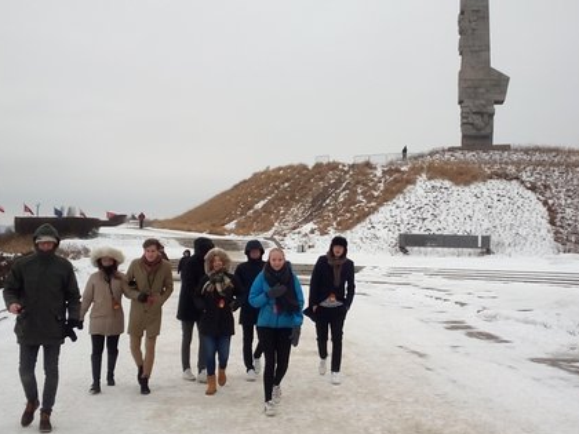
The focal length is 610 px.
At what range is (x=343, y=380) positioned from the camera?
26.1 feet

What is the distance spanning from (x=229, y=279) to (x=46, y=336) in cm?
224

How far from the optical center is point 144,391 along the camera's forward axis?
7226 mm

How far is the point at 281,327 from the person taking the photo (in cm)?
673

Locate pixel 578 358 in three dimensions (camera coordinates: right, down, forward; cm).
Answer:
(463, 228, 943)

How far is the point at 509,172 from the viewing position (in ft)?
140

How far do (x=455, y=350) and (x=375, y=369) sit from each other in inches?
83.6

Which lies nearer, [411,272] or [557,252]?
[411,272]

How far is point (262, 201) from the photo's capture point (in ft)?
157

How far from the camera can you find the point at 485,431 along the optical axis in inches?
229

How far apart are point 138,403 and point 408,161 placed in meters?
42.9

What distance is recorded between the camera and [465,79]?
41470 mm

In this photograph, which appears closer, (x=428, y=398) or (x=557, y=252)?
(x=428, y=398)

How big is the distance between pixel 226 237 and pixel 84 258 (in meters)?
11.4

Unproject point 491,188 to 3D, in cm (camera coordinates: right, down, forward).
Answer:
(1399, -201, 4116)

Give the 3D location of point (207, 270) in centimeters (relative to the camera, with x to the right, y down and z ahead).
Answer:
(-99, 65, 743)

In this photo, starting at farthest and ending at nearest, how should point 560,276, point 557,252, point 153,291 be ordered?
point 557,252, point 560,276, point 153,291

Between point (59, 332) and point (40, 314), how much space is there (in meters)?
0.25

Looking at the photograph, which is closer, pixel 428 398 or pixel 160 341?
pixel 428 398

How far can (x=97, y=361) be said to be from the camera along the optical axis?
7407mm

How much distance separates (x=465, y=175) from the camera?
42735 millimetres

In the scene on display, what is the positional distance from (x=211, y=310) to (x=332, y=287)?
1.56m

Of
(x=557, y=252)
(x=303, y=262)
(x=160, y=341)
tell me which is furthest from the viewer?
(x=557, y=252)
